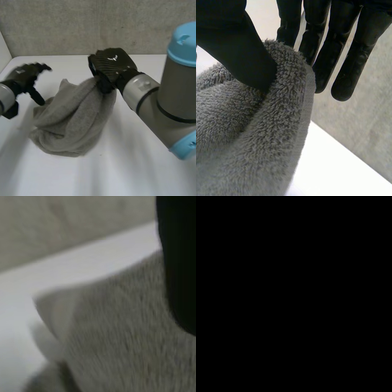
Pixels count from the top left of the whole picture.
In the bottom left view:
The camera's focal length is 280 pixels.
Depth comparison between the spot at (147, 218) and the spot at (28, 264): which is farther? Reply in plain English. Probably the spot at (147, 218).
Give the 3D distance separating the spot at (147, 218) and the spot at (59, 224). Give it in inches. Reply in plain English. That's roughly 10.6 inches.
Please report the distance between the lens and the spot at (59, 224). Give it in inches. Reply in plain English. It's 26.5 inches away.
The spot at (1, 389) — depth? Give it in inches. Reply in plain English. Somewhere near 13.1 inches.
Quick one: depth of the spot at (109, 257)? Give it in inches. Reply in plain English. 25.6 inches.
